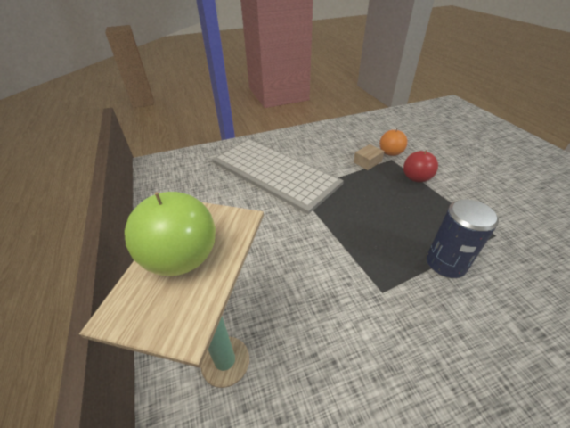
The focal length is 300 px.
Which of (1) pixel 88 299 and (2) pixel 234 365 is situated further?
(2) pixel 234 365

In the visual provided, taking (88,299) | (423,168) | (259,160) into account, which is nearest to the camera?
(88,299)

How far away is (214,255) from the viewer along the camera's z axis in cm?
26.9

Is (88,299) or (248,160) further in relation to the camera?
(248,160)

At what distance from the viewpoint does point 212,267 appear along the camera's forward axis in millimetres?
259

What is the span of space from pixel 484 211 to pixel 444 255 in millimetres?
87

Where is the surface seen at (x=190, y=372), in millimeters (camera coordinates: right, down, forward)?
(-127, 211, 407)

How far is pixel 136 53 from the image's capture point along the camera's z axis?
2.22 metres

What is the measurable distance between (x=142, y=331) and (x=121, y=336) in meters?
0.01

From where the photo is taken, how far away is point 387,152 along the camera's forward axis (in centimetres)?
75.5

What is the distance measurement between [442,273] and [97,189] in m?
0.57

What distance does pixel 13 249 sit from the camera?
1376 millimetres

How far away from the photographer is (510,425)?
35.6 cm

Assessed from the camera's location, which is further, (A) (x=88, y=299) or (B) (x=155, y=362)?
(B) (x=155, y=362)

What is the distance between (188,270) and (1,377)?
121.6cm

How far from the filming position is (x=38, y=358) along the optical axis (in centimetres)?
101.9

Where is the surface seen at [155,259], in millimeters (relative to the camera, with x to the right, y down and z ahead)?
(-92, 33, 217)

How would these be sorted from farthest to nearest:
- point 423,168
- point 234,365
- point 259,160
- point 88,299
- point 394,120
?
point 394,120, point 259,160, point 423,168, point 234,365, point 88,299

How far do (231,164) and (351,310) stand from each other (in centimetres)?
44.2

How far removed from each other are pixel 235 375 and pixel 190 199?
27.2cm

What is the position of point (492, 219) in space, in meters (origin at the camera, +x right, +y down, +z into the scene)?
(0.295, 0.008, 0.431)

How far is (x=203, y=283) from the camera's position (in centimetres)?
24.8

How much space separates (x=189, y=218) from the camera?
0.732 ft
